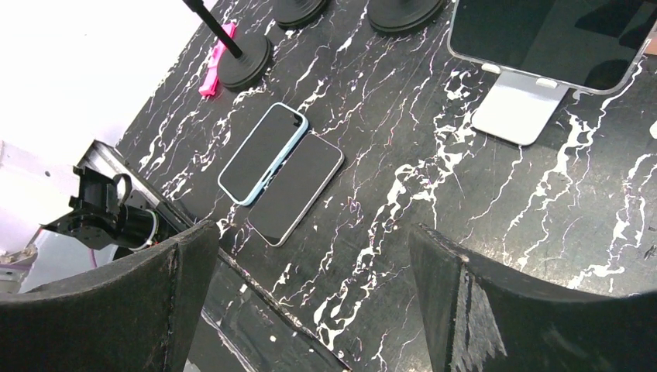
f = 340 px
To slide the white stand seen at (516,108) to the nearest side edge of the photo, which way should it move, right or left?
right
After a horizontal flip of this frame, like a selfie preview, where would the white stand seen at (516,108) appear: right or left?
left
